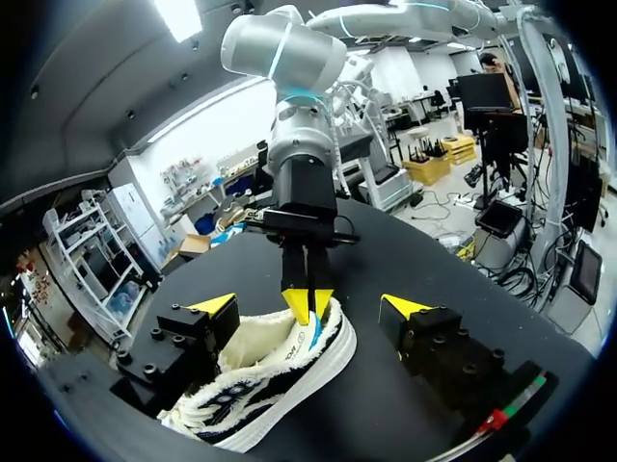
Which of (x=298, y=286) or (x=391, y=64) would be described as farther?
(x=391, y=64)

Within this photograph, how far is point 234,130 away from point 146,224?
9.267 ft

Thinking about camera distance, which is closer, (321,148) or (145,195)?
(321,148)

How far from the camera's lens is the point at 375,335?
0.591ft

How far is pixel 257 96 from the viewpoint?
12.675 feet

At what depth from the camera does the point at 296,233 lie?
0.686 feet

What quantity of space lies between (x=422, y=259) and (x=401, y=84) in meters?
6.09

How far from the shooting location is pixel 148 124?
297.4 centimetres

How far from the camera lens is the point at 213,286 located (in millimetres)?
400

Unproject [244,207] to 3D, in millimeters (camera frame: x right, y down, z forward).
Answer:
(-435, -120, 1291)

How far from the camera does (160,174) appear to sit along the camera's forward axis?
3.81 m

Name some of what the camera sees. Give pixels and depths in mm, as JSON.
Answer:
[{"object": "shoe", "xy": [253, 381], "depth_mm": 103}]

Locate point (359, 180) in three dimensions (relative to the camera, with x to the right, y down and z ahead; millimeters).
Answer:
(472, -440, 1910)

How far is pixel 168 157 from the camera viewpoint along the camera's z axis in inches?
147.37

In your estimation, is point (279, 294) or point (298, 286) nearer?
point (298, 286)

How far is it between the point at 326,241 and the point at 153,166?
532.0 cm

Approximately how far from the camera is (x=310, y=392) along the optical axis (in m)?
0.13

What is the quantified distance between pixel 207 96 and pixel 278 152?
14.895ft
